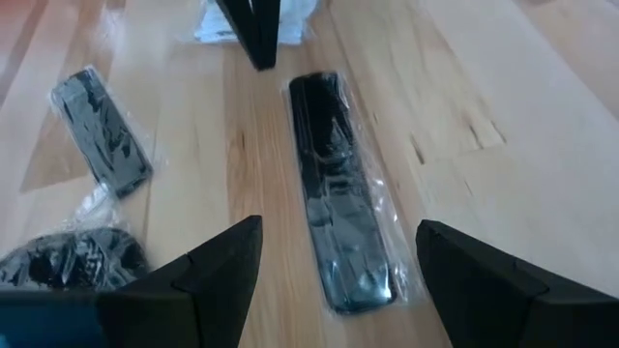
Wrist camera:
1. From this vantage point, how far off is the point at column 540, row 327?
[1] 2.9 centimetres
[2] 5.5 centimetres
2
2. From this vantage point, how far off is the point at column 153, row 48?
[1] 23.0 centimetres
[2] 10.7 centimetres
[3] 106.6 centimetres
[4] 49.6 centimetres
1
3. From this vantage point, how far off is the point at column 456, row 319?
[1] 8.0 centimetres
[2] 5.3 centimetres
1
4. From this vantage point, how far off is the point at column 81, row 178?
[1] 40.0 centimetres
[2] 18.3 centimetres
2
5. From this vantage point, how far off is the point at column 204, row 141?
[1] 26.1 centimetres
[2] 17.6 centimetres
2
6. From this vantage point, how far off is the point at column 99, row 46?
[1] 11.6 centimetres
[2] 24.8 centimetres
2
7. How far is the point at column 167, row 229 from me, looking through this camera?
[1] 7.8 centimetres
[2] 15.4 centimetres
2
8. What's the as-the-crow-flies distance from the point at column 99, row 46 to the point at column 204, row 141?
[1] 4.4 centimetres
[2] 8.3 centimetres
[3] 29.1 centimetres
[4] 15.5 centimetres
4
